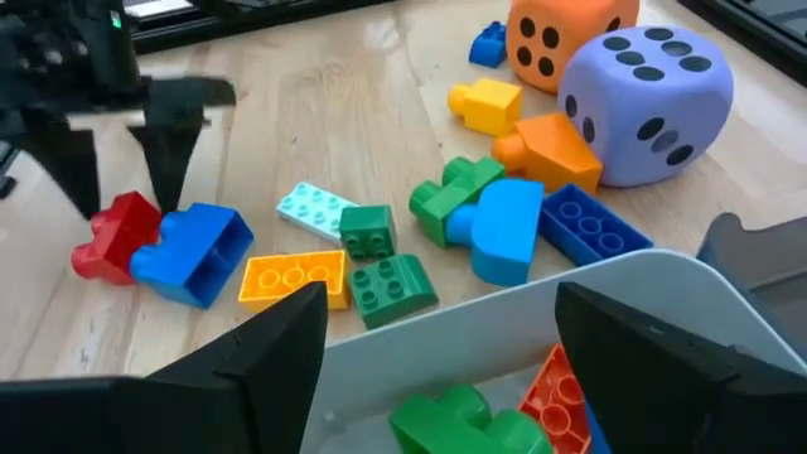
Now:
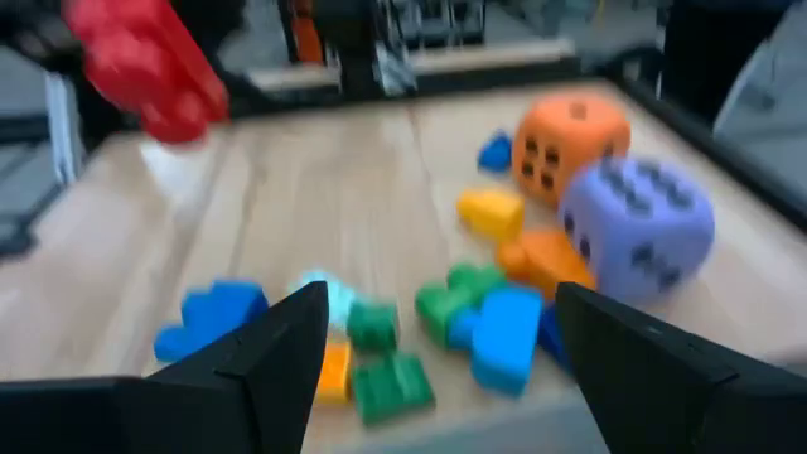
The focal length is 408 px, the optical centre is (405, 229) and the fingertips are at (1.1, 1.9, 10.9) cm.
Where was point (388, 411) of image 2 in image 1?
[390, 313]
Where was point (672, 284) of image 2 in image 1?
[684, 162]
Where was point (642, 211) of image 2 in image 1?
[652, 80]
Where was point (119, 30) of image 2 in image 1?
out of view
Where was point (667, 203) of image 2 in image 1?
[680, 67]
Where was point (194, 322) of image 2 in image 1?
[170, 243]
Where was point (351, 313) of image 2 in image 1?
[343, 219]
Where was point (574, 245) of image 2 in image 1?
[576, 129]
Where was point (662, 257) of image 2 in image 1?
[673, 133]
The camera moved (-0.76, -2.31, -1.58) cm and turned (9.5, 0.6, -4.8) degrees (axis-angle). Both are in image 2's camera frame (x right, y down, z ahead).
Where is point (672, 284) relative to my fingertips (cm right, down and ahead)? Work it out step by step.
Match in image 1: (684, 162)
Lens distortion: small
With the camera's turn undone = (684, 162) rotated by (-9.5, -0.6, 4.8) degrees = (677, 253)
Shift in y = 253 - 284 = -31 px
Pixels from centre = 253 - 229 = 24 px
Depth = (focal length × move down - pixels from centre × move ahead) / shift = (408 × (-2.31) - 24 × (-1.58)) / (-31) = (-942.48 - (-37.92)) / (-31) = -904.56 / (-31) = 29.2 cm
Right of the camera ≈ 19.3 cm
Down from the camera ≈ 4.0 cm
Offset = (right, down, depth) - fingertips = (19.3, 4.0, 29.2) - (1.1, 1.9, 10.9) = (18.2, 2.1, 18.3) cm
Between the fingers? no
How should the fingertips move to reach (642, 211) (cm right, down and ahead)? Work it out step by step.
Match in image 1: (652, 80)
Lens distortion: small
With the camera's turn undone = (652, 80) rotated by (-9.5, -0.6, 4.8) degrees = (645, 173)
Shift in y = 173 - 211 = -38 px
Pixels from centre = 173 - 229 = -56 px
Depth = (focal length × move down - pixels from centre × move ahead) / shift = (408 × (-2.31) - (-56) × (-1.58)) / (-38) = (-942.48 - 88.48) / (-38) = -1030.96 / (-38) = 27.1 cm
Right of the camera ≈ 15.9 cm
Down from the camera ≈ -1.2 cm
Offset = (right, down, depth) - fingertips = (15.9, -1.2, 27.1) - (1.1, 1.9, 10.9) = (14.8, -3.1, 16.2) cm
Between the fingers? no
